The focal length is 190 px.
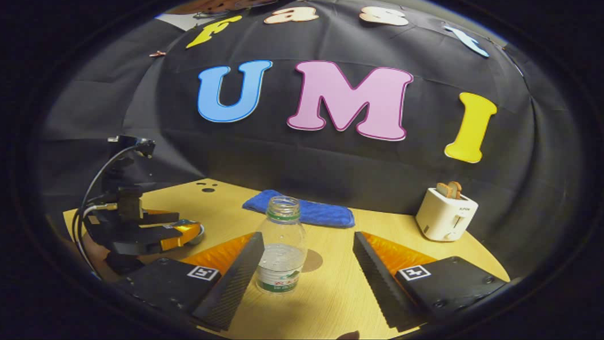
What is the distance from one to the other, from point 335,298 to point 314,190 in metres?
0.480

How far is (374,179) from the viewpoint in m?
0.622

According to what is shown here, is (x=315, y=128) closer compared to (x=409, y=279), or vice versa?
(x=409, y=279)

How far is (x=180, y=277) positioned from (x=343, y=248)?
0.418 m

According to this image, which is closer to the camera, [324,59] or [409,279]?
[409,279]

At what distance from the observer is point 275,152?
0.679 m

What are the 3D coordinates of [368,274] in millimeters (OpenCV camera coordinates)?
(47, 85, 104)

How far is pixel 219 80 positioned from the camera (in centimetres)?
62.2

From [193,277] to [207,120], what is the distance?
78.2 centimetres

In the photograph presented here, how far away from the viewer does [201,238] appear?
352 mm

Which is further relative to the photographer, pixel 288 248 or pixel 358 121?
pixel 358 121

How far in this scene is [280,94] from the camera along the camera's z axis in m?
0.614

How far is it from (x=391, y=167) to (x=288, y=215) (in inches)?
20.99

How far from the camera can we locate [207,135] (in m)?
0.714

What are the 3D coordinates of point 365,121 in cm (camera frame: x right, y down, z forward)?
(21.2, -18.6, 56.8)

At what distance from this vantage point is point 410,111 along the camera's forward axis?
0.523 m

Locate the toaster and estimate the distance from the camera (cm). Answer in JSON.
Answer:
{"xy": [446, 214], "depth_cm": 39.6}

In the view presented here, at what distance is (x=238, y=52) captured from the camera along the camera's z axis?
583 mm
